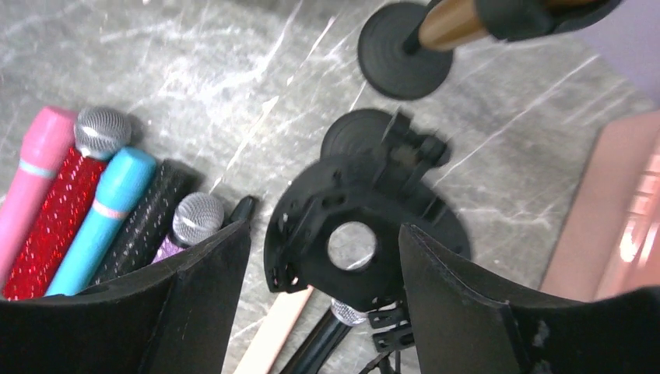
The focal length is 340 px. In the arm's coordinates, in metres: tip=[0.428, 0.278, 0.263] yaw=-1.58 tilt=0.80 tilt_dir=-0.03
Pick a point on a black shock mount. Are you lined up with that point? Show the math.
Black shock mount: at (311, 218)
Spot straight below the gripper: (324, 216)
Gap right in the image: about -0.006 m
Gap up in the image: about -0.001 m
Image right, in the arm's axes = (cos(yaw), sin(yaw)) = (cos(-1.58), sin(-1.58)) = (-0.009, -1.000)
Image up, in the arm's axes = (-sin(yaw), cos(yaw)) = (1.000, -0.009)
Move = gap right * image right + gap up * image up = -0.006 * (-0.009, -1.000) + (-0.001) * (1.000, -0.009) = (-0.001, 0.006) m
Goal = tip + move = (0.428, 0.278) + (-0.001, 0.006) = (0.427, 0.284) m
Length of the move = sqrt((-0.001)^2 + 0.006^2) = 0.006 m
Lined up (within 0.02 m)? 0.006 < 0.02, so yes
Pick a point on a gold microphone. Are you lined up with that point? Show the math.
Gold microphone: at (447, 23)
Spot straight below the gripper: (324, 216)
Gap right in the image: about 0.074 m
Gap up in the image: about 0.111 m
Image right, in the arm's axes = (cos(yaw), sin(yaw)) = (cos(-1.58), sin(-1.58)) = (-0.009, -1.000)
Image up, in the arm's axes = (-sin(yaw), cos(yaw)) = (1.000, -0.009)
Move = gap right * image right + gap up * image up = 0.074 * (-0.009, -1.000) + 0.111 * (1.000, -0.009) = (0.110, -0.075) m
Goal = tip + move = (0.428, 0.278) + (0.110, -0.075) = (0.538, 0.203) m
Length of the move = sqrt(0.110^2 + (-0.075)^2) = 0.133 m
Lined up (within 0.02 m)? 0.133 >= 0.02, so no
